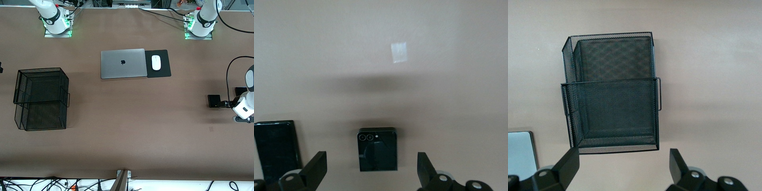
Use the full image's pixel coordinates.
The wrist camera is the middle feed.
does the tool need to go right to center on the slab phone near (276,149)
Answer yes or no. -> No.
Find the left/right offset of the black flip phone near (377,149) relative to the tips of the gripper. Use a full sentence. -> Relative to the jaws, the side-to-side position of the black flip phone near (377,149) is 0.2 centimetres to the right.
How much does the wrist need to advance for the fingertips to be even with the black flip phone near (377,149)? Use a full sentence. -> The gripper's remaining advance to be level with the black flip phone near (377,149) is 10.5 centimetres.
